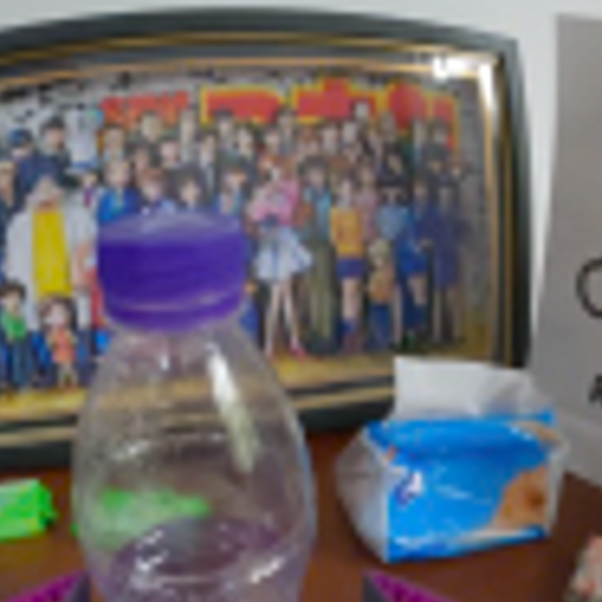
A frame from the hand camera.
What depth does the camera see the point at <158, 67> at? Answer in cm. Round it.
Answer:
about 40 cm
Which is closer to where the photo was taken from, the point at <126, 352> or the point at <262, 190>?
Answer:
the point at <126, 352>
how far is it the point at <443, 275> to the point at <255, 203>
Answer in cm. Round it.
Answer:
about 18 cm
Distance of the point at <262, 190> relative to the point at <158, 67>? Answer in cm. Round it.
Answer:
about 13 cm
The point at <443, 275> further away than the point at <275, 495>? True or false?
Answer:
true
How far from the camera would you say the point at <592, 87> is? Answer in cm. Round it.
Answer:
about 34 cm
